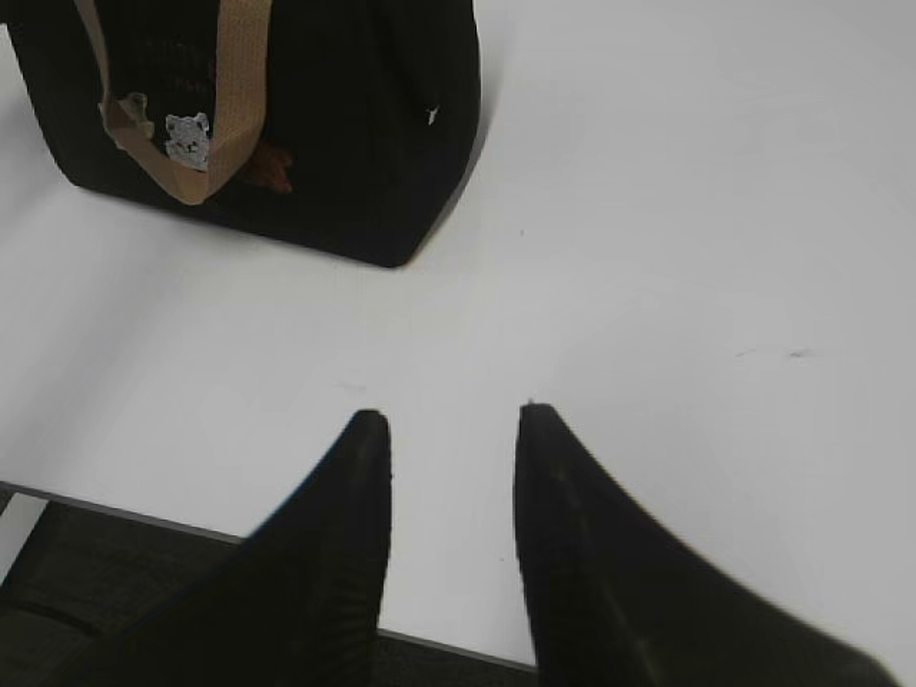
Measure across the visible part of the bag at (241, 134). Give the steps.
True span ≈ 27.8 cm
Edge pixels: (43, 134), (475, 134)
Apparent span = 475 - 43 = 432 px
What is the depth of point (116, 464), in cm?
36.9
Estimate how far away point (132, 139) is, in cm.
39.7
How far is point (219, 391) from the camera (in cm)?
38.9
